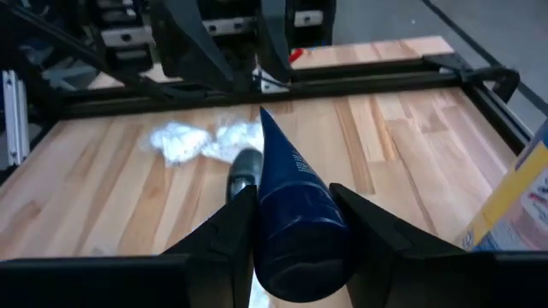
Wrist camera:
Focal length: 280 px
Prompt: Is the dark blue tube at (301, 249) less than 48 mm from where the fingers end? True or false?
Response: True.

